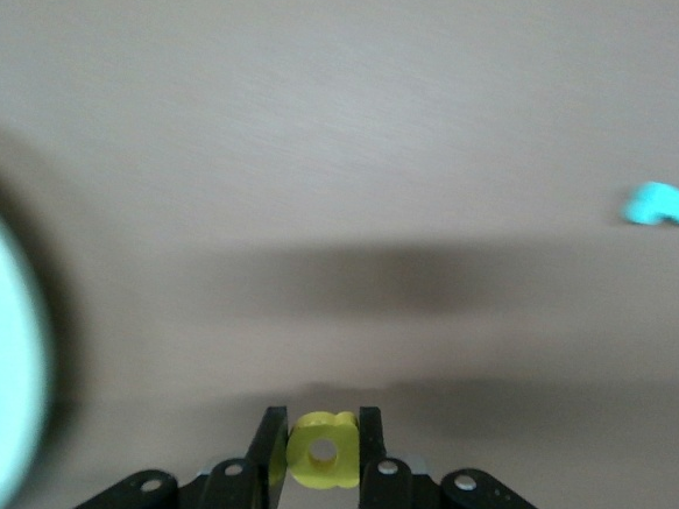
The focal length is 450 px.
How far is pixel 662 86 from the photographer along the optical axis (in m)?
0.164

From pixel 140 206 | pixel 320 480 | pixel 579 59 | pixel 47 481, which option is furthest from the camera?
pixel 47 481

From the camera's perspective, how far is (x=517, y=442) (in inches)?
7.35

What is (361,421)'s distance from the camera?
0.147 meters

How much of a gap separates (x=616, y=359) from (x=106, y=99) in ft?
0.759

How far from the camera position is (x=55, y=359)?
0.199 meters

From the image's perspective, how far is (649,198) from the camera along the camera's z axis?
16.2 cm

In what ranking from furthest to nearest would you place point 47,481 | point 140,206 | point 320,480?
point 47,481 → point 140,206 → point 320,480

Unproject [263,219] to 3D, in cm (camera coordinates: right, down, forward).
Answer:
(-3.1, -1.4, 18.4)

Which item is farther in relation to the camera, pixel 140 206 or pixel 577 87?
pixel 140 206

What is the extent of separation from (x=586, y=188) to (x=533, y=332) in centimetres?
6.0

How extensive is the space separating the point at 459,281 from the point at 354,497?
107mm

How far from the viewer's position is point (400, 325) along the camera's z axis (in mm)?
185

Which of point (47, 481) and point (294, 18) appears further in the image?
point (47, 481)

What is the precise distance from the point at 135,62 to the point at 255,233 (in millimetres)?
82

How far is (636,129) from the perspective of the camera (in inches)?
6.57

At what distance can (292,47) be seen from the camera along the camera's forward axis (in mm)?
174

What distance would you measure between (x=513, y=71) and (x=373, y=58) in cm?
5.3

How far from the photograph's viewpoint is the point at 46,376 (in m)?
0.186

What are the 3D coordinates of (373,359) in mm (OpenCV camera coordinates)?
(14, 44, 188)

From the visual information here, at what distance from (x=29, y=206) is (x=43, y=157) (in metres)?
0.022

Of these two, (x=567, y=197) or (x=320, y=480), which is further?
(x=567, y=197)

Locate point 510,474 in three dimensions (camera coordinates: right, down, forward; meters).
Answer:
(0.073, 0.094, 0.189)
